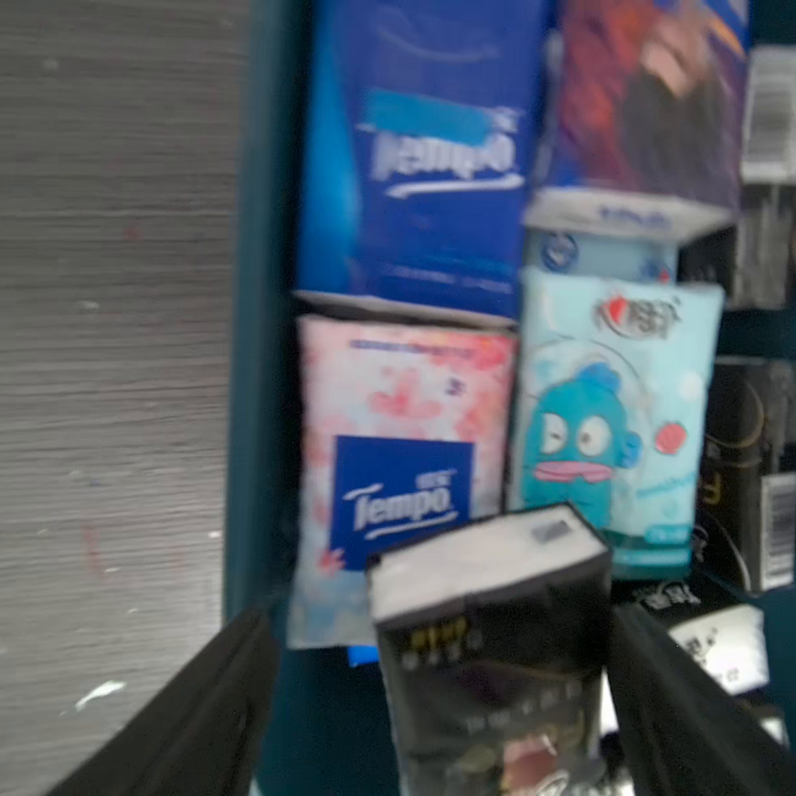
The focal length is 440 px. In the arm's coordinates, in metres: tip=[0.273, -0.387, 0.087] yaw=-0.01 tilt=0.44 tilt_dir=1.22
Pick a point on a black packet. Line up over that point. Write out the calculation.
Black packet: pixel (748, 482)
Where the gripper would land: (429, 635)
Gap right in the picture: about 0.092 m
Gap up in the picture: about 0.023 m
Picture right, in the arm's axes = (cos(yaw), sin(yaw)) = (cos(-0.01), sin(-0.01)) = (1.000, -0.010)
Picture up, in the arm's axes = (-sin(yaw), cos(yaw)) = (0.010, 1.000)
Move = gap right * picture right + gap up * picture up = 0.092 * (1.000, -0.010) + 0.023 * (0.010, 1.000) = (0.092, 0.022) m
Goal = tip + move = (0.273, -0.387) + (0.092, 0.022) = (0.365, -0.365) m
Distance to move = sqrt(0.092^2 + 0.022^2) = 0.095 m
Lined up to begin with (within 0.02 m)? 0.095 >= 0.02, so no
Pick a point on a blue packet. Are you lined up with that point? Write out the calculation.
Blue packet: pixel (426, 73)
Where the gripper would land: (429, 635)
Gap right in the picture: about 0.000 m
Gap up in the picture: about 0.113 m
Picture right, in the arm's axes = (cos(yaw), sin(yaw)) = (cos(-0.01), sin(-0.01)) = (1.000, -0.010)
Picture up, in the arm's axes = (-sin(yaw), cos(yaw)) = (0.010, 1.000)
Move = gap right * picture right + gap up * picture up = 0.000 * (1.000, -0.010) + 0.113 * (0.010, 1.000) = (0.001, 0.113) m
Goal = tip + move = (0.273, -0.387) + (0.001, 0.113) = (0.274, -0.274) m
Distance to move = sqrt(0.001^2 + 0.113^2) = 0.113 m
Lined up (within 0.02 m)? 0.113 >= 0.02, so no
